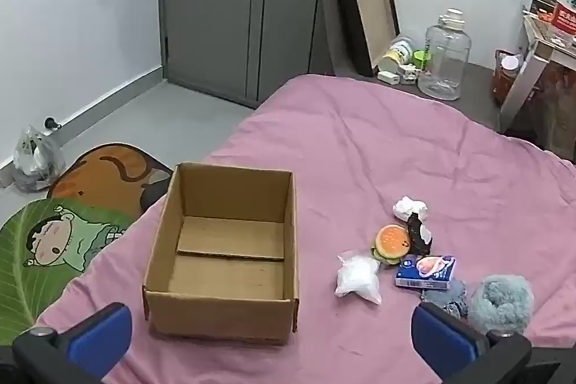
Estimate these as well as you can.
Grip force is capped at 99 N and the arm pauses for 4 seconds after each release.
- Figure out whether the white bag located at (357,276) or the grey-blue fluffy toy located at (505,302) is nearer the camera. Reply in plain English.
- The grey-blue fluffy toy.
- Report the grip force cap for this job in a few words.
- 99 N
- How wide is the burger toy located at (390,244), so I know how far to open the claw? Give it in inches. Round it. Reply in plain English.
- Roughly 2 inches.
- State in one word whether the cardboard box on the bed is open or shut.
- Open
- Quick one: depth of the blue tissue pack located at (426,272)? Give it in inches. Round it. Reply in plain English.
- Close to 20 inches.
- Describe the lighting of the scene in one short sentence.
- The scene is evenly and fairly brightly lit.
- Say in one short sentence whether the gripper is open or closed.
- The gripper is open, with its two blue-padded jaws wide apart.
